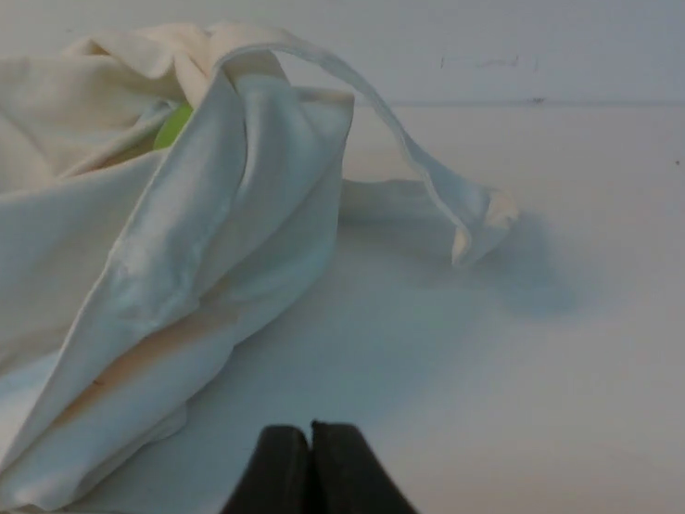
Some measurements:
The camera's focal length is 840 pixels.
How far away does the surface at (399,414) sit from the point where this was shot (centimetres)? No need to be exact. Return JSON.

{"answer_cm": 36}

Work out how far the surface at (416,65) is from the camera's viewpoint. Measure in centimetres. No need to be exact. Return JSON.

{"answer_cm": 64}

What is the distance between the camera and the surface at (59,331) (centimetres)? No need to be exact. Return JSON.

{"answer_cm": 27}

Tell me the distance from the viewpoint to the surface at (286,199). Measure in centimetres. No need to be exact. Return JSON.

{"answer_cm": 32}

